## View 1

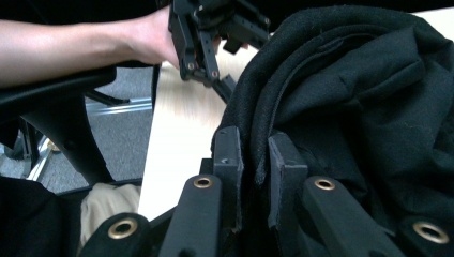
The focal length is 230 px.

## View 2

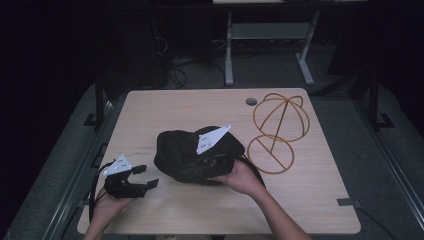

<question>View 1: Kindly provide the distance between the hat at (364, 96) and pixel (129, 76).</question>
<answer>146cm</answer>
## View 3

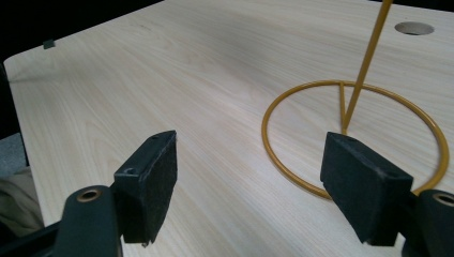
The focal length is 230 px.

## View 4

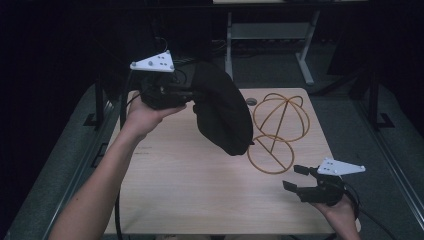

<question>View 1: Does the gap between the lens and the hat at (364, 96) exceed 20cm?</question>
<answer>no</answer>
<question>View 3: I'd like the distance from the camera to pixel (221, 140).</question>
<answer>24cm</answer>
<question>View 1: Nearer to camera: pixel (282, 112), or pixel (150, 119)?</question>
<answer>pixel (282, 112)</answer>
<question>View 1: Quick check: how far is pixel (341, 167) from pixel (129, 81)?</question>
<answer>142cm</answer>
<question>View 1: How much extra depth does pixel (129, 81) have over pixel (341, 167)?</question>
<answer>124cm</answer>
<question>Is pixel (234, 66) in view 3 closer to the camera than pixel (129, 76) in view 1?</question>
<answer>yes</answer>
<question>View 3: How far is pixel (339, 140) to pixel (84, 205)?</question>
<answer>9cm</answer>
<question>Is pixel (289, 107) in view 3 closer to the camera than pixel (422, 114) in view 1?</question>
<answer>no</answer>
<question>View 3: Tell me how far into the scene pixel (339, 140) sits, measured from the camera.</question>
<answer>9cm</answer>
